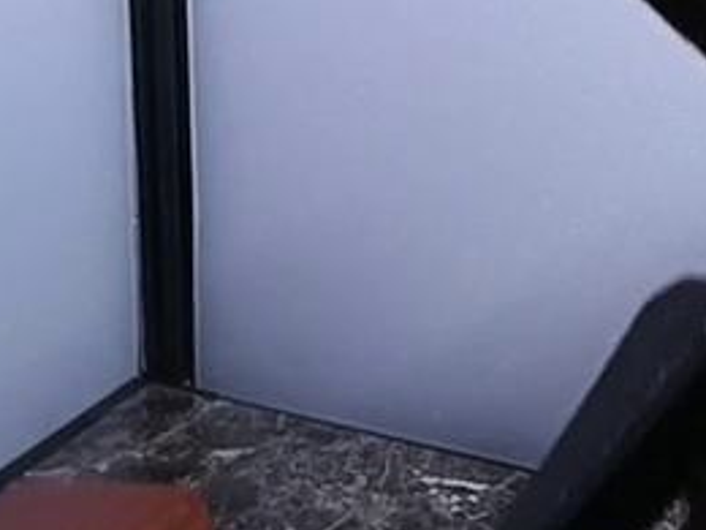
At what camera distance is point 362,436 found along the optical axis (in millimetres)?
573

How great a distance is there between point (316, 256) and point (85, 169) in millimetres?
168

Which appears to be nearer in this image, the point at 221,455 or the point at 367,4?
the point at 221,455

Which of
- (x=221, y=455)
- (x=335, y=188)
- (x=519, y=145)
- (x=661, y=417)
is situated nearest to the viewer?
(x=661, y=417)

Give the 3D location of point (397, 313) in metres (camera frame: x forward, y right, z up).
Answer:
(0.635, 0.030, -0.033)

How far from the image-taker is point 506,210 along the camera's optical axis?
590 mm

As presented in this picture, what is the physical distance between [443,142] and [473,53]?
61 millimetres

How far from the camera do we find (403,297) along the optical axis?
63.2 centimetres

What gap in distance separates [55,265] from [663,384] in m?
0.52

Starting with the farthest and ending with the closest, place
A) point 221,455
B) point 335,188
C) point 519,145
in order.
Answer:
point 335,188 > point 519,145 > point 221,455

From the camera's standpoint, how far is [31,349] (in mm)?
557

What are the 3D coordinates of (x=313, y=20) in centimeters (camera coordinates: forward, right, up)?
(60.4, -2.1, 16.0)

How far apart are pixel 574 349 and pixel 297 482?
204 millimetres

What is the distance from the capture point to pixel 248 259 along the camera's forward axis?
66.9 cm

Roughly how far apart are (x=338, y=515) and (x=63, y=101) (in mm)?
302

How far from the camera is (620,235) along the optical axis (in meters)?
0.57

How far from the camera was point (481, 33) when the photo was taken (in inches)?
22.30

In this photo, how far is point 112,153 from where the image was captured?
620mm

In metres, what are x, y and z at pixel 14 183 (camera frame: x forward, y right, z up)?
(0.527, -0.198, 0.051)

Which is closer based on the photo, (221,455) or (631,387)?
(631,387)

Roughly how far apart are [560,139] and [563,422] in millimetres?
185

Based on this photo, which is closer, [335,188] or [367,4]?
[367,4]

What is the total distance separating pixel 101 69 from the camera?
59.6 centimetres
